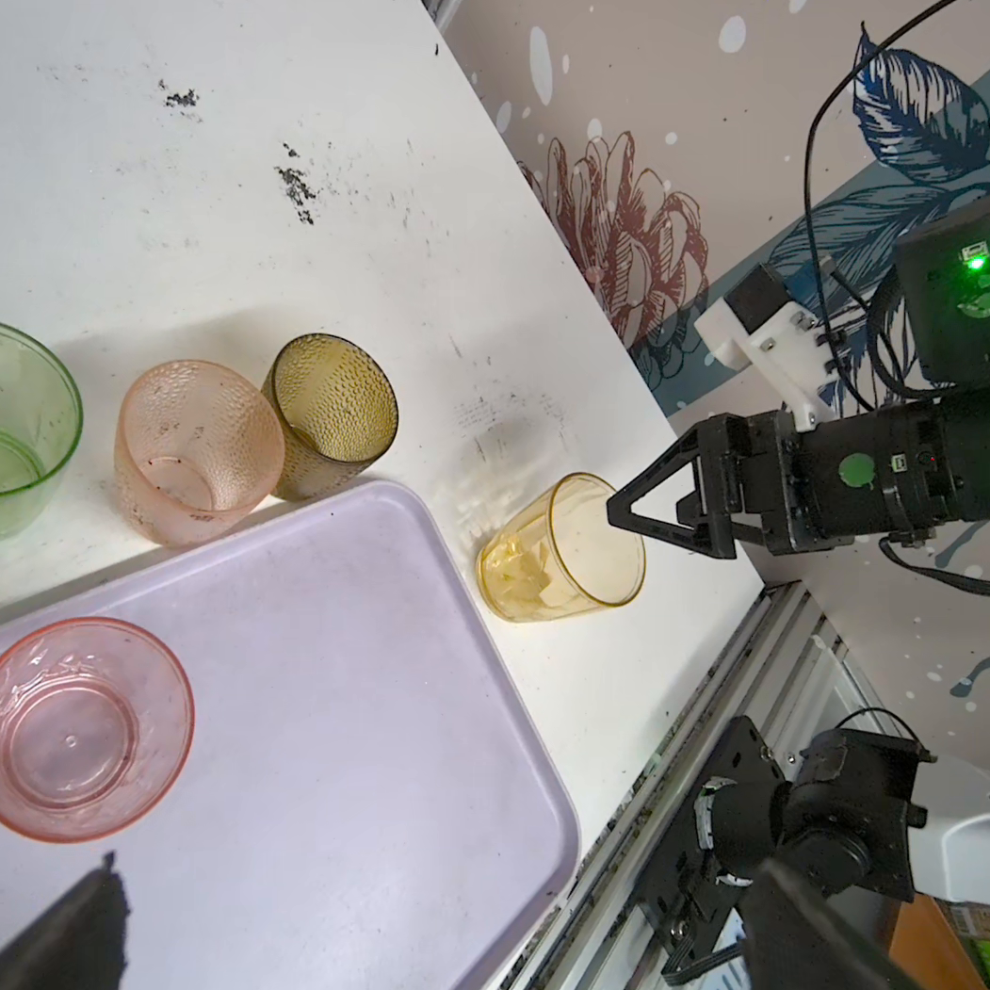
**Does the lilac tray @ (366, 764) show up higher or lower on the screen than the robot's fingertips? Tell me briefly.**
The lilac tray @ (366, 764) is higher in the frame.

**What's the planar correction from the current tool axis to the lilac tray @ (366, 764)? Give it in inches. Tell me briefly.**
You'd move 1.4 inches to the left and 7.3 inches down.

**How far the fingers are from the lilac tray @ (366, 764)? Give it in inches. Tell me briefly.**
Approximately 11.1 inches.

